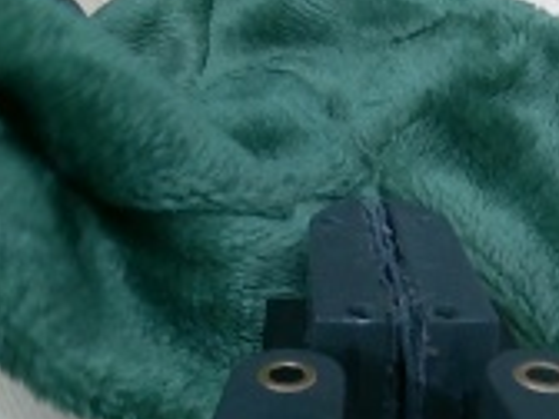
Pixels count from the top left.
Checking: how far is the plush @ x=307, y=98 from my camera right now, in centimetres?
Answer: approx. 13.7 cm
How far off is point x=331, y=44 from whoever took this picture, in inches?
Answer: approx. 6.0 in
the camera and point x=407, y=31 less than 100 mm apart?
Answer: no
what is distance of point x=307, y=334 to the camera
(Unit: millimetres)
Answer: approx. 80 mm
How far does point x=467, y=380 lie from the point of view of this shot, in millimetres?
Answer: approx. 77 mm
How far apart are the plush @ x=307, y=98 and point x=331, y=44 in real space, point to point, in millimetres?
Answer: approx. 22 mm
